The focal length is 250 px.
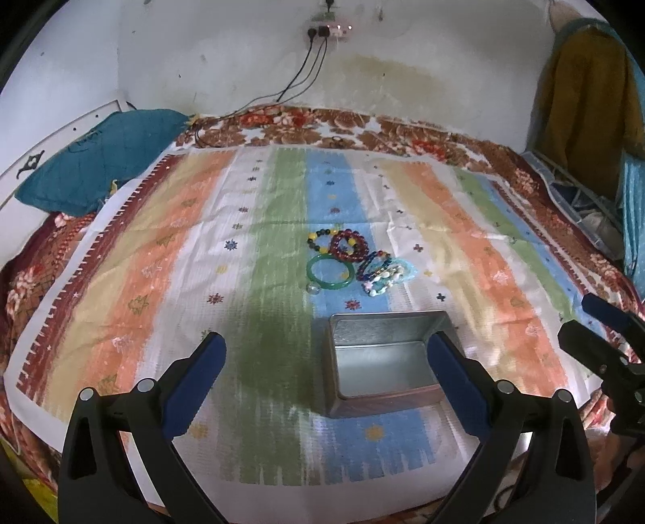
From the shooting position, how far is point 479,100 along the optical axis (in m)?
0.82

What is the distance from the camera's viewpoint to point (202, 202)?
0.48 meters

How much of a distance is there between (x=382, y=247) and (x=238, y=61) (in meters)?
0.95

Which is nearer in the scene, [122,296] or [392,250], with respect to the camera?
[122,296]

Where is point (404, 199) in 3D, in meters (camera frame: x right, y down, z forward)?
(0.187, -0.162, 0.566)

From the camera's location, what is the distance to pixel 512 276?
1.382 feet

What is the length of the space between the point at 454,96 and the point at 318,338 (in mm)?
1179

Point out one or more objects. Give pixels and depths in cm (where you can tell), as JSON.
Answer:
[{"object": "blue bead bracelet", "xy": [372, 264]}, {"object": "open silver metal box", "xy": [386, 360], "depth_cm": 28.4}, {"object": "dark red bead bracelet", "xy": [349, 245]}, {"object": "teal pillow", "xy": [100, 161]}, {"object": "green bangle", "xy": [331, 274]}, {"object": "light shell bracelet", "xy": [389, 277]}]

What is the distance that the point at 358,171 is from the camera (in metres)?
0.64

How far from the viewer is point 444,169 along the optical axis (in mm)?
747

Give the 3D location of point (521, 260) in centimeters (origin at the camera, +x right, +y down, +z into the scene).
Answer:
(47.5, -1.5, 46.7)

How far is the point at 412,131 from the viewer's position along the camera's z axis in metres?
0.89

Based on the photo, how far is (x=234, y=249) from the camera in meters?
0.39

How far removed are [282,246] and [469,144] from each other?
1.04 meters

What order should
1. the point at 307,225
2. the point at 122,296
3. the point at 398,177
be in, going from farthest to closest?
1. the point at 398,177
2. the point at 307,225
3. the point at 122,296

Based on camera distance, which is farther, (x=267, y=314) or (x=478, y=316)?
(x=478, y=316)

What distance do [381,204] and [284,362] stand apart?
40.5 cm

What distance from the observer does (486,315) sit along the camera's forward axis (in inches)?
13.55
